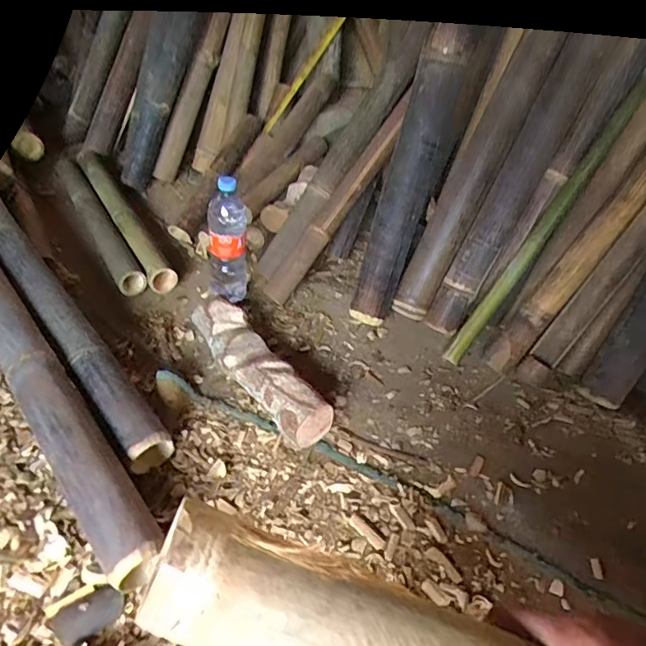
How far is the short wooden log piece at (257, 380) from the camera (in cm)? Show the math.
Edge pixels: (199, 304), (322, 439)
True span ≈ 28.8 cm
Apparent span = √((322 − 199)² + (439 − 304)²) = 183 px
Focal length ≈ 510 px
Distance from the camera = focal length × true span / apparent span = 510 × 28.8 / 183 = 80.3 cm
